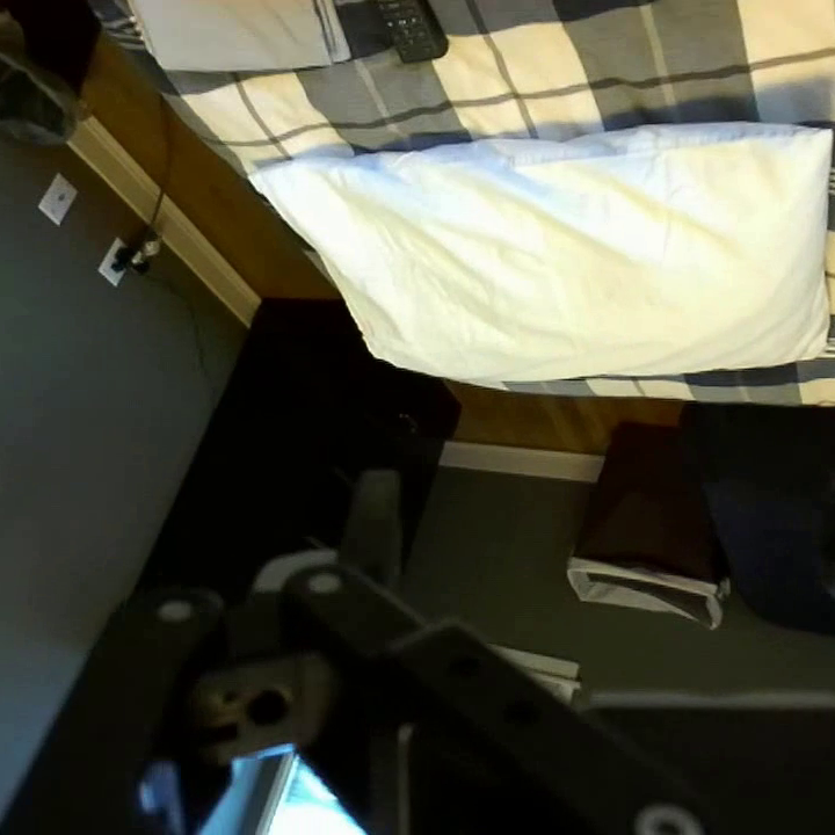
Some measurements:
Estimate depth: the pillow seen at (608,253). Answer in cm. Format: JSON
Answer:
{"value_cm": 94.2}
